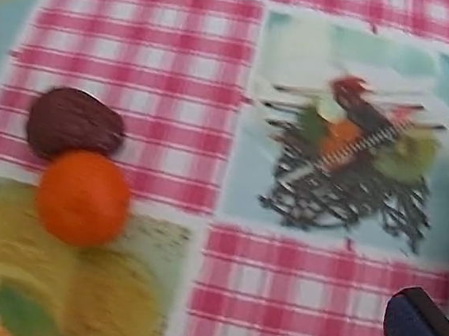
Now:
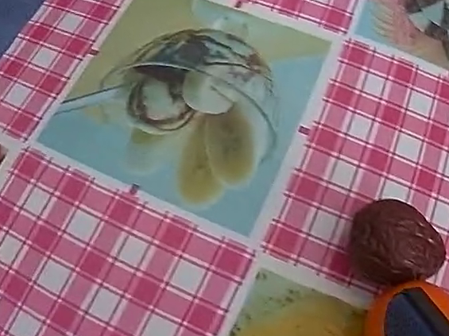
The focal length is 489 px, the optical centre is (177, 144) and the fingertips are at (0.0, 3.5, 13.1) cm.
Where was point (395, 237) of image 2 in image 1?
[56, 116]
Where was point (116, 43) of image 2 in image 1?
out of view
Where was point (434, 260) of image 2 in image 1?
[99, 134]
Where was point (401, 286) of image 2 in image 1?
[58, 158]
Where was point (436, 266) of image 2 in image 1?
[108, 141]
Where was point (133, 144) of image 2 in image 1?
out of view
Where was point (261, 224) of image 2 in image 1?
out of view
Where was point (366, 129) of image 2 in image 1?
[69, 41]
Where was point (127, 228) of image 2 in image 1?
out of view
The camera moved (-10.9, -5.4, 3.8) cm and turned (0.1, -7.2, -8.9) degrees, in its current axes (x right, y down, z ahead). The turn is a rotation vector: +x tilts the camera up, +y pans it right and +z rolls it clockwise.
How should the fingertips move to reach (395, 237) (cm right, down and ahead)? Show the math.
Match in image 1: (56, 116)
Lens distortion: too large to triangulate
Depth ≈ 17.3 cm
Right of the camera ≈ 8.4 cm
Down from the camera ≈ 3.6 cm
Offset = (right, down, depth) − fingertips = (8.4, 3.6, 17.3) − (0.0, 3.5, 13.1) = (8.4, 0.1, 4.2) cm
Would closing now pinch that exact spot? no
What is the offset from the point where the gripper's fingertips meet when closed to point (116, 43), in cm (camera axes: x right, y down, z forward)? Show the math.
Match in image 1: out of view, so can't triangulate
Depth ≈ 26.0 cm
Right of the camera = (x − centre x) × depth ÷ focal length = (116 − 177) × 26.0 ÷ 489 = -3.2 cm
Down from the camera = (y − centre y) × depth ÷ focal length = (43 − 144) × 26.0 ÷ 489 = -5.4 cm
Offset = (right, down, depth) − fingertips = (-3.2, -5.4, 26.0) − (0.0, 3.5, 13.1) = (-3.2, -8.9, 12.9) cm
Would closing now pinch that exact spot? no
